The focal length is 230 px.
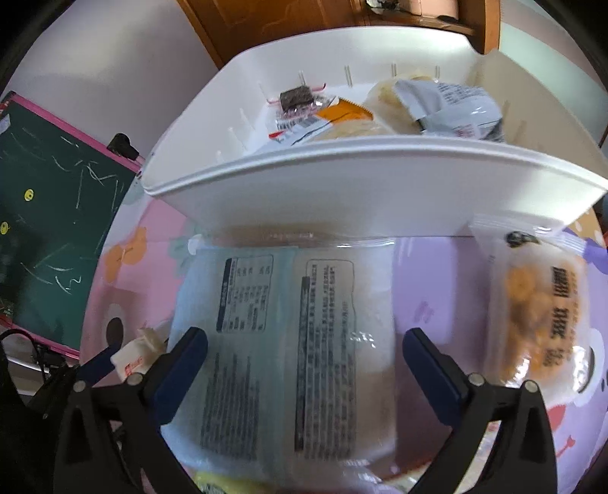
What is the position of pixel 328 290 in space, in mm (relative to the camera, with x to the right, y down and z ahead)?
(11, 14, 110)

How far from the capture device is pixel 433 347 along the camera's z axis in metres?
0.085

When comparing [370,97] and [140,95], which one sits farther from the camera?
[140,95]

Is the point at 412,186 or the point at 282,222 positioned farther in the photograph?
the point at 282,222

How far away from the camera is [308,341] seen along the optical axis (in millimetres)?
100

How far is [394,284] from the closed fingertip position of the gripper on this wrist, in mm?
60

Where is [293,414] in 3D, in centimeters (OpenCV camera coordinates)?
(-0.5, 6.7, 8.6)

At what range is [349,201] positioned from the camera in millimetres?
110

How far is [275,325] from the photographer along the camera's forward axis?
0.103 metres

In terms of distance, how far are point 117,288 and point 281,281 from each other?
23.9cm

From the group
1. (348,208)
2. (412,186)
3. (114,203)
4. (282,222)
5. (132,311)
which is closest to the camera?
(412,186)

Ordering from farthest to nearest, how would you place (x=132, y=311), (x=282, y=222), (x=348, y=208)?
1. (x=132, y=311)
2. (x=282, y=222)
3. (x=348, y=208)

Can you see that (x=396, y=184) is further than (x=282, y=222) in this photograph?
No

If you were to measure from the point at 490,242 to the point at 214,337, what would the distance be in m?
0.158

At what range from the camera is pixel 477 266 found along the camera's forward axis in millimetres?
124

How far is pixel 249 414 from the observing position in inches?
3.39

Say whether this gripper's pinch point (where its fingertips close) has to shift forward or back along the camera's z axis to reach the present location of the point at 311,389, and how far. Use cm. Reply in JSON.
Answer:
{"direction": "back", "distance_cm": 3.8}

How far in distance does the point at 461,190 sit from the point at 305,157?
0.241 feet

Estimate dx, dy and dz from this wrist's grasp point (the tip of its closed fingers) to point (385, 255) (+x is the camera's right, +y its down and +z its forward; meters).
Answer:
(0.051, -0.041, 0.016)

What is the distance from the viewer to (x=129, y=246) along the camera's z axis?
0.234 metres

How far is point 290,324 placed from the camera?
0.338 ft

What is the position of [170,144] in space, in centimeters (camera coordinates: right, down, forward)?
(-9.4, -8.2, 12.8)

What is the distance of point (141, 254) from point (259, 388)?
0.219 meters

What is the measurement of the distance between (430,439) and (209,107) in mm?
301

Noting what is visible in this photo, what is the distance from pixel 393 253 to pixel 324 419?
0.352 feet

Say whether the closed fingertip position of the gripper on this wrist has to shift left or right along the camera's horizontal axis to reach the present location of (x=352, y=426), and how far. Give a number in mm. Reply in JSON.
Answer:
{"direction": "right", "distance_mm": 21}

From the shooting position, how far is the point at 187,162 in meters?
0.146
